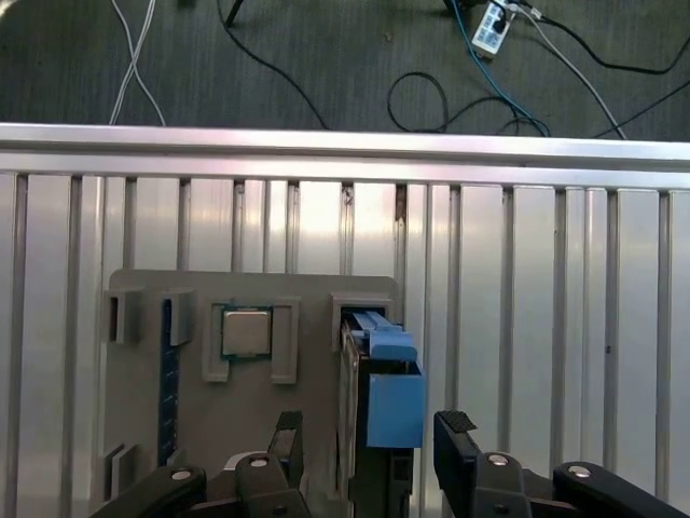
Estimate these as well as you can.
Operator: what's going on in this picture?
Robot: a black gripper is over a grey holder with a square chip, a thin dark blue stick and a black part with a bright blue piece, all on a ridged silvery surface with cables on the floor beyond.
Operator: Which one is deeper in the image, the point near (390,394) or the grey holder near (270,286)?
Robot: I think the grey holder.
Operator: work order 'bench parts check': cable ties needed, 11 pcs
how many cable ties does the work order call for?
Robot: it calls for 11 pcs of cable ties.
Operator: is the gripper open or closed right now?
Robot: it's open
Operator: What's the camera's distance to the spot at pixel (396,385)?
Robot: Looks like 0.155 m.
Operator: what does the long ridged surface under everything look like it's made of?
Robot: metal, probably aluminium
